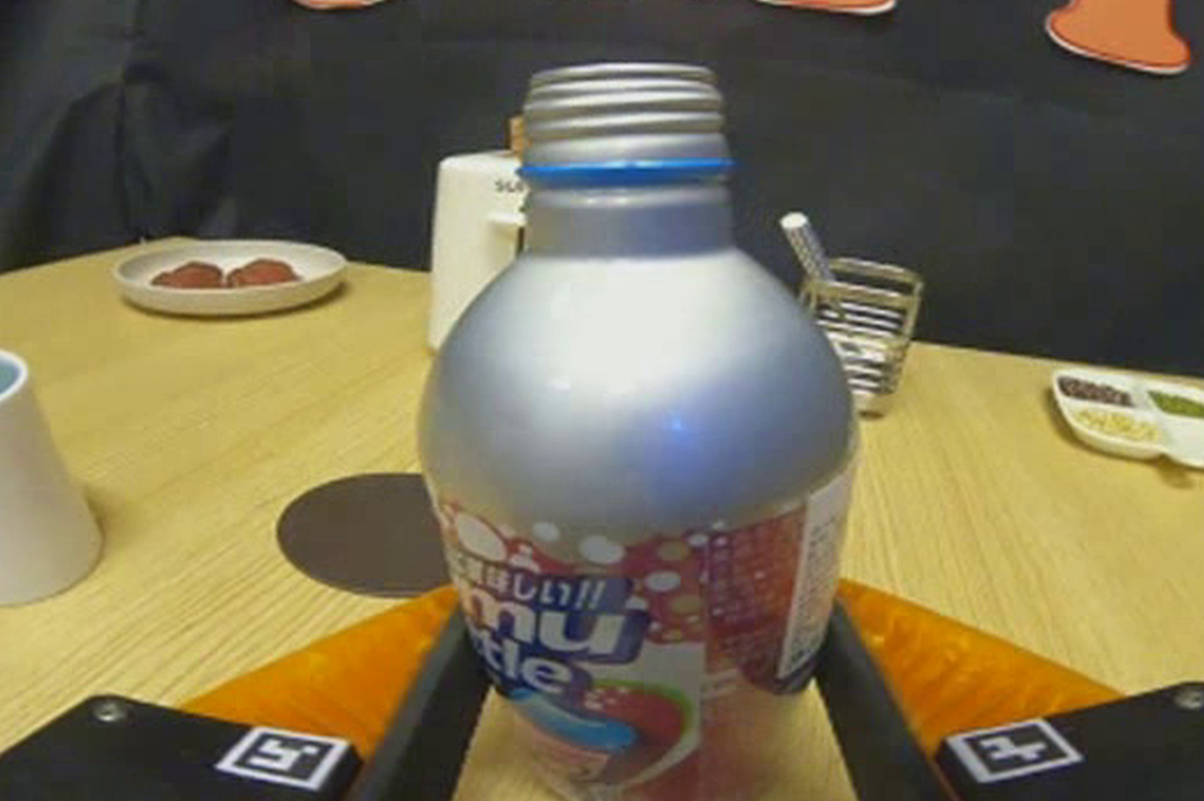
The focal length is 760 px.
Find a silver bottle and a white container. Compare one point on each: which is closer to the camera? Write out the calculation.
Silver bottle: at (635, 466), depth ~ 9.1 cm
White container: at (473, 241), depth ~ 44.9 cm
Comparison: 9.1 < 44.9
Closer: silver bottle
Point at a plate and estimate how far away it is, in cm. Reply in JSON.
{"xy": [232, 306], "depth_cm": 51.6}
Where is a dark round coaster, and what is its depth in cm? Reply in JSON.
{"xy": [360, 535], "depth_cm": 26.4}
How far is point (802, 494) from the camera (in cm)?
10.0
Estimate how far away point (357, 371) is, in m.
0.442
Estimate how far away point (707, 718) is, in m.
0.110
